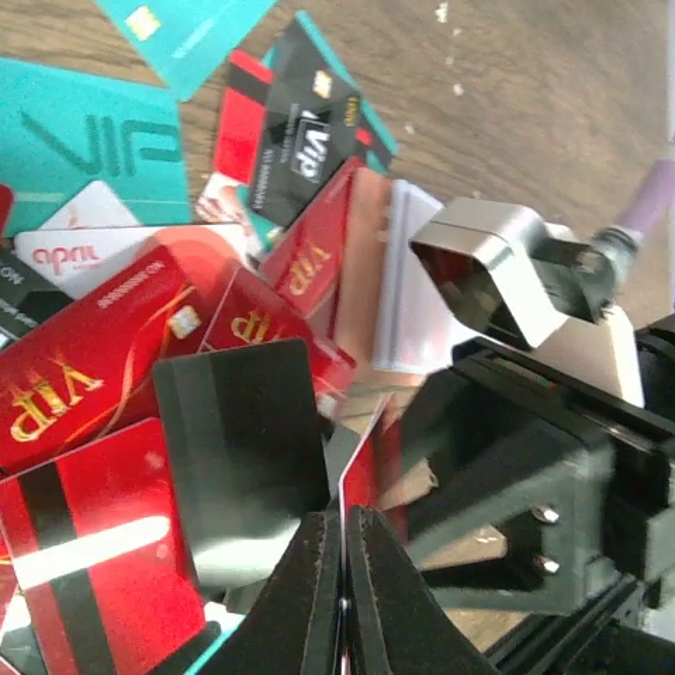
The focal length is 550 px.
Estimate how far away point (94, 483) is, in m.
0.172
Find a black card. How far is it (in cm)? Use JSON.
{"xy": [20, 298], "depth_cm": 16.2}
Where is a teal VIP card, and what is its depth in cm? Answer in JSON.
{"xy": [45, 130], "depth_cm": 17.5}
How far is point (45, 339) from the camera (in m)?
0.166
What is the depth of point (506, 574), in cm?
18.1
